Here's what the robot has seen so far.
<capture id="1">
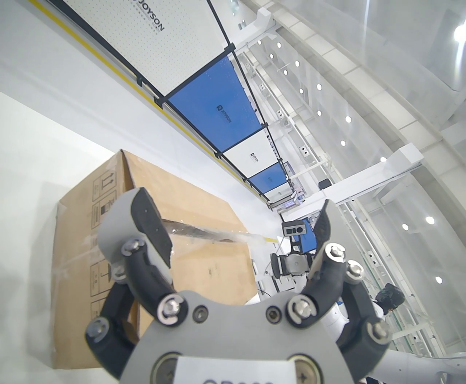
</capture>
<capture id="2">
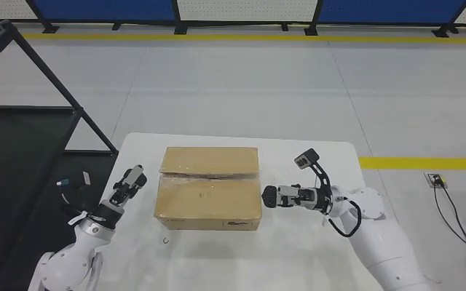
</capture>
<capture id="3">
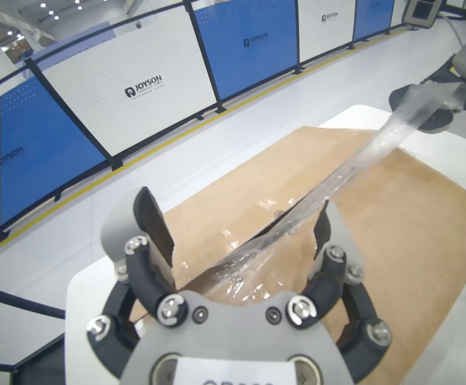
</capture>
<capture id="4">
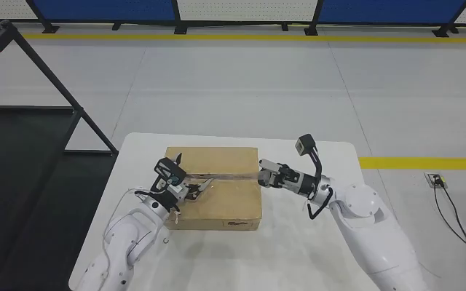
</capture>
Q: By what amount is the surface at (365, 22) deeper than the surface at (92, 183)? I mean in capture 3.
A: 2.6 ft more distance.
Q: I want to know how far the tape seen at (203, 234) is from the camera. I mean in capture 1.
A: Estimated at 0.9 ft.
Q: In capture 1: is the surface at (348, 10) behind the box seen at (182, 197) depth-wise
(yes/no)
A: Yes
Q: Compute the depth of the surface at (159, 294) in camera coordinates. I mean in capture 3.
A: The depth is 0.2 ft.
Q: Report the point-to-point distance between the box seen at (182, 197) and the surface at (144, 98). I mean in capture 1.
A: 7.3 ft or so.
